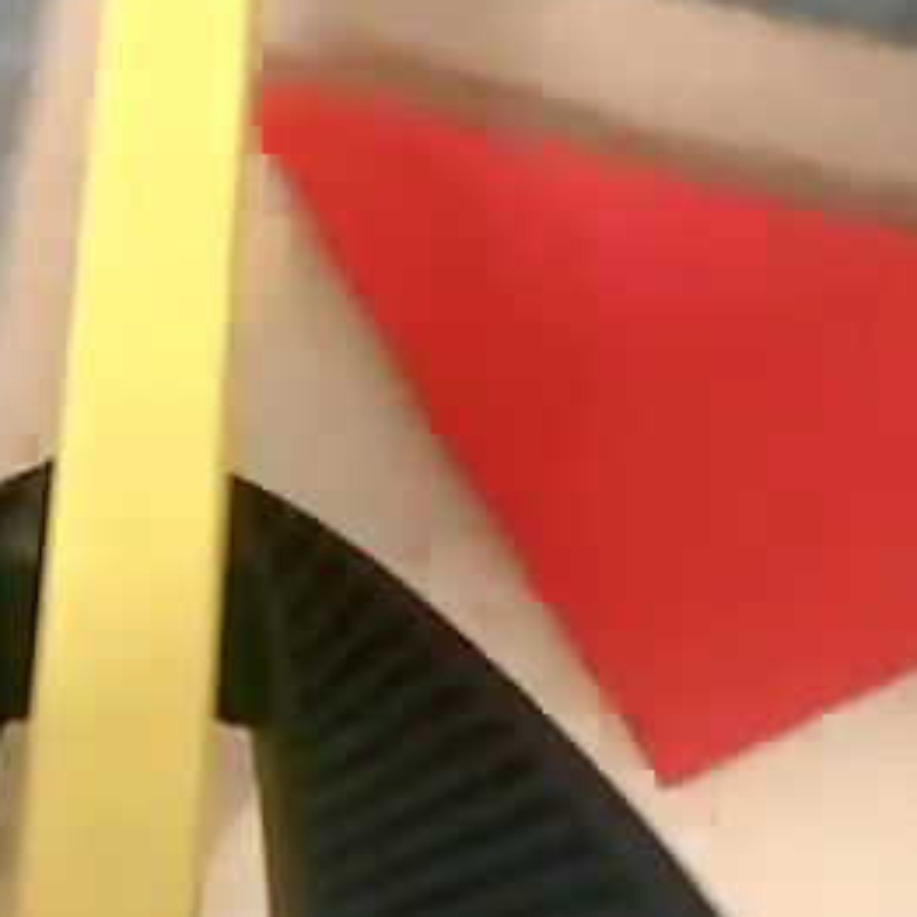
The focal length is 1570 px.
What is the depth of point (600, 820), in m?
0.091
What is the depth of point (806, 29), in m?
0.118
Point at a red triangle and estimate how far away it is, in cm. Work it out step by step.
Pixel: (785, 449)
Opposite edges: (677, 775), (811, 213)
Size in the image = sqrt((811 - 677)^2 + (775 - 213)^2) = 578 px
True size ≈ 4.6 cm
Depth = focal length * true size / size in the image = 1570 * 4.6 / 578 = 12.5 cm
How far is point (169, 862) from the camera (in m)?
0.095
